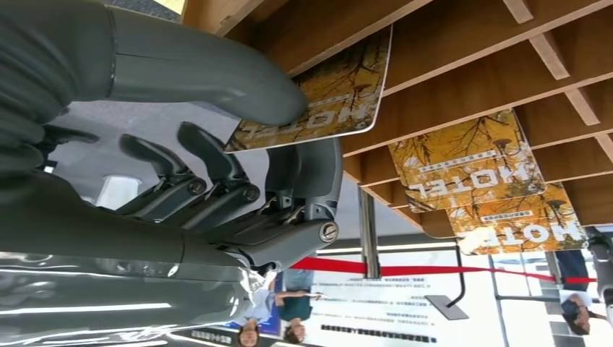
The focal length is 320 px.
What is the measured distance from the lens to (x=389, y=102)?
0.162 meters

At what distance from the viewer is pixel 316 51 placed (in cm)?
12.6
